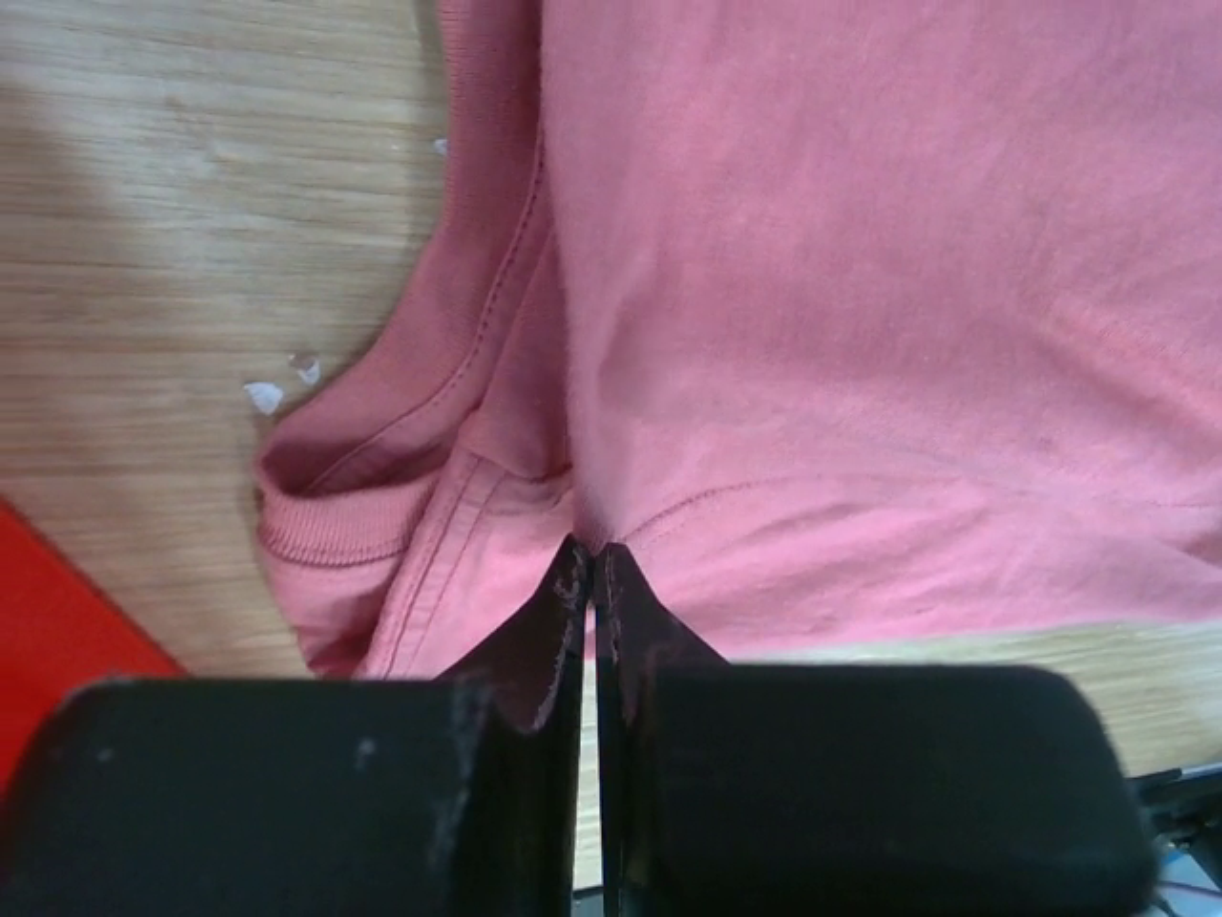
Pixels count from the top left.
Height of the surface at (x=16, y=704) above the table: 4 centimeters
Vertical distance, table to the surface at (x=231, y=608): 0 centimeters
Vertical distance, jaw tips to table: 4 centimeters
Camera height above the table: 14 centimeters
